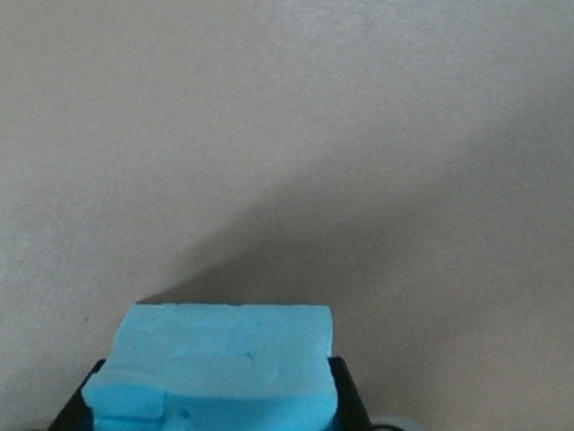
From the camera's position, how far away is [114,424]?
128 mm

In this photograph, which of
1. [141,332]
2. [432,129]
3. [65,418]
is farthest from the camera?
[432,129]

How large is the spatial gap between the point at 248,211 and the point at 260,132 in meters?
0.02

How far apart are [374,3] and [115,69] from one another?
0.08 metres

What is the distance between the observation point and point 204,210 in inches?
6.99

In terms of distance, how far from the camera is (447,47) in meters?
0.17

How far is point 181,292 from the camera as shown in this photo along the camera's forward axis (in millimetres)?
182

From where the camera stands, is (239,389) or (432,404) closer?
(239,389)

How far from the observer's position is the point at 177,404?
0.13m

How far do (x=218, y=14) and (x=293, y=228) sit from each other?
0.07 metres

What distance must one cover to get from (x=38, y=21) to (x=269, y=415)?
13.0 centimetres

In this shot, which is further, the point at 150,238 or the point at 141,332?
the point at 150,238

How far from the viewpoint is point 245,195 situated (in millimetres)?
177

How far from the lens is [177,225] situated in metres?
0.18

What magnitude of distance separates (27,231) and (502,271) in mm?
148

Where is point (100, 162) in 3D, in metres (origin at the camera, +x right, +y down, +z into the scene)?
(-0.057, -0.016, 0.175)

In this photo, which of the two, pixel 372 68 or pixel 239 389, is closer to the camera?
pixel 239 389

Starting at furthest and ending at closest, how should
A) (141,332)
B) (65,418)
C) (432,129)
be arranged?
(432,129) > (141,332) > (65,418)

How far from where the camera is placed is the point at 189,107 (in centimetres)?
17.2

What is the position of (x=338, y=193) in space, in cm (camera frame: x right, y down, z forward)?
(1.5, -0.7, 17.7)

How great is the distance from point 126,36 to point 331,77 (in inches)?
2.47

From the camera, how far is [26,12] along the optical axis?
167mm

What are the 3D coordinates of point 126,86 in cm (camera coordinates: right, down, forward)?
(-4.9, -3.9, 17.1)
